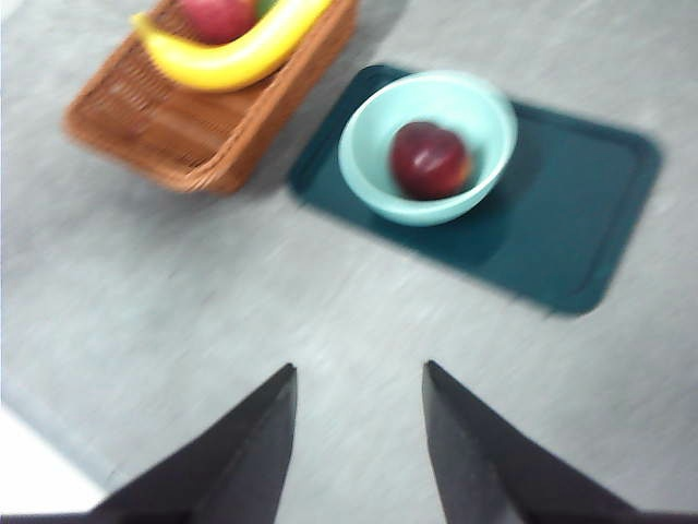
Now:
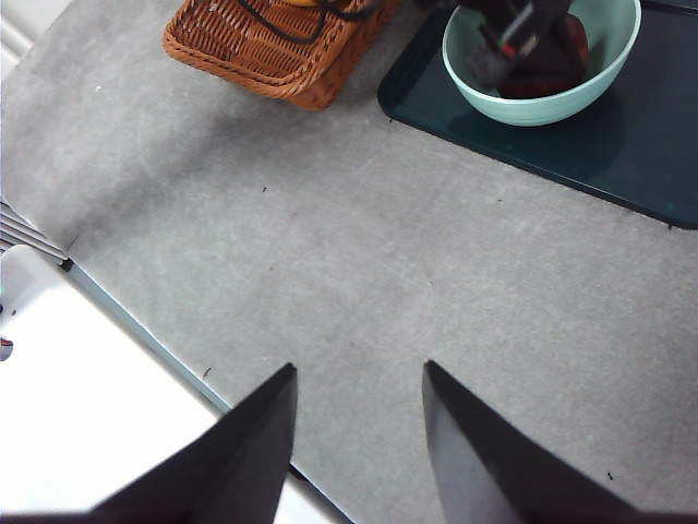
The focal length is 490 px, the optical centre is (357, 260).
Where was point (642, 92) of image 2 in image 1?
[517, 191]
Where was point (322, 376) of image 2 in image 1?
hidden
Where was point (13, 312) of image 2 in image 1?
out of view
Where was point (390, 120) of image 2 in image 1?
[298, 208]
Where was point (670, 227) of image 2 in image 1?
[546, 318]
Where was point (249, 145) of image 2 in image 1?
[155, 229]
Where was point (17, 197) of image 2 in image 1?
out of view
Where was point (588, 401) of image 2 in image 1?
hidden
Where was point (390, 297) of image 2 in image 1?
[303, 387]
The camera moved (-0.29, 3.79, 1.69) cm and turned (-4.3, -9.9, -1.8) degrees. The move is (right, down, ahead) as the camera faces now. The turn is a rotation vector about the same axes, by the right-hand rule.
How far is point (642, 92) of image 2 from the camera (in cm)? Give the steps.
In image 1: (517, 191)
Lens distortion: small
With the camera's turn undone = (517, 191) rotated by (4.3, 9.9, 1.8) degrees = (623, 153)
Parallax in y = 153 - 92 = 61 px
Pixels from centre = 153 - 260 = -107 px
Depth = (focal length * move down - pixels from centre * move ahead) / parallax = (490 * 3.79 - (-107) * 1.69) / 61 = (1857.1 - (-180.83)) / 61 = 2037.93 / 61 = 33.4 cm
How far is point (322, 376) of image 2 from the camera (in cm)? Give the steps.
In image 1: hidden, so can't triangulate
Depth ~ 34.1 cm
